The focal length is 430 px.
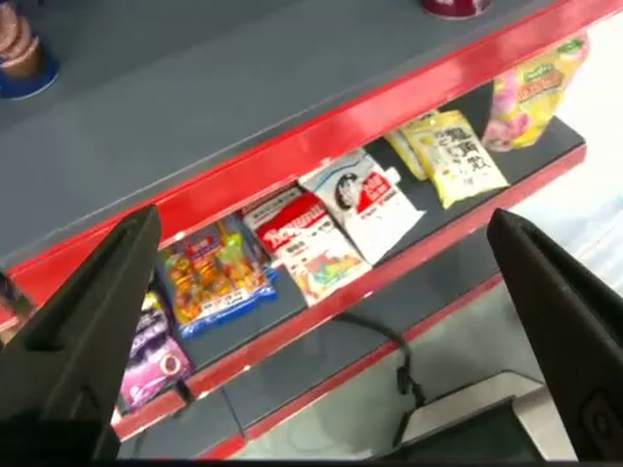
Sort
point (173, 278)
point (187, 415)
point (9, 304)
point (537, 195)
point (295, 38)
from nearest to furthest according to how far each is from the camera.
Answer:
point (9, 304)
point (295, 38)
point (173, 278)
point (187, 415)
point (537, 195)

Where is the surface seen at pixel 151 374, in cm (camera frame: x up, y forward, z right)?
(-21.8, 64.2, -24.8)

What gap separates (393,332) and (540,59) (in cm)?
66.9

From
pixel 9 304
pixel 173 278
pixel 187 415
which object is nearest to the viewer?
pixel 9 304

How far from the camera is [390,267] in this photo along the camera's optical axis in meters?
0.75

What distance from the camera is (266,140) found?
337 mm

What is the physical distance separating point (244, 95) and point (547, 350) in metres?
0.32

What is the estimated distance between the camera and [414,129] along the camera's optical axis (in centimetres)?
84.5

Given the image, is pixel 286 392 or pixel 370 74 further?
pixel 286 392

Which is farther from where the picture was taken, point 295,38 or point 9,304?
point 295,38

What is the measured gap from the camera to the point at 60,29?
435 mm

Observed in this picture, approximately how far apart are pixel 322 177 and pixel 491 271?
635 mm

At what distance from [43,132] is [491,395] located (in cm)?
102.9

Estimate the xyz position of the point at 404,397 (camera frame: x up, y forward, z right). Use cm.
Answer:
(-42.5, 109.7, 23.9)

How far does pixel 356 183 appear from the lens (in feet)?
2.50

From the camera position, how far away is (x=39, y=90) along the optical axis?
0.39m

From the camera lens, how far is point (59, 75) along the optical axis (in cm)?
39.7

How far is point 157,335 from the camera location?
0.67 meters

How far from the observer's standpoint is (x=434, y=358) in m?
1.14

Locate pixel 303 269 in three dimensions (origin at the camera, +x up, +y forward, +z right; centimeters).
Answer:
(-6.1, 71.0, -1.5)

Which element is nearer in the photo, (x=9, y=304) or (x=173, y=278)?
(x=9, y=304)

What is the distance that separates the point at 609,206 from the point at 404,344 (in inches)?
32.52

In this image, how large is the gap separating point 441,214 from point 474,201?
0.07 meters
